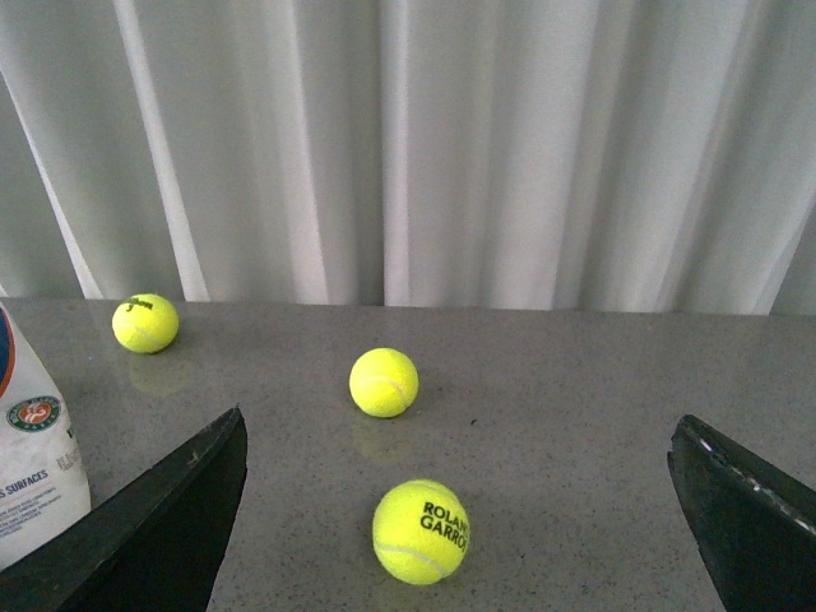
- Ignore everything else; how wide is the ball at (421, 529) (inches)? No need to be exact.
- approximately 3in
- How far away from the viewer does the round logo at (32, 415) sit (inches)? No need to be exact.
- approximately 13in
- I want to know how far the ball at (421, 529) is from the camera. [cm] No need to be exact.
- approximately 33cm
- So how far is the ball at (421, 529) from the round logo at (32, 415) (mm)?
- approximately 261mm
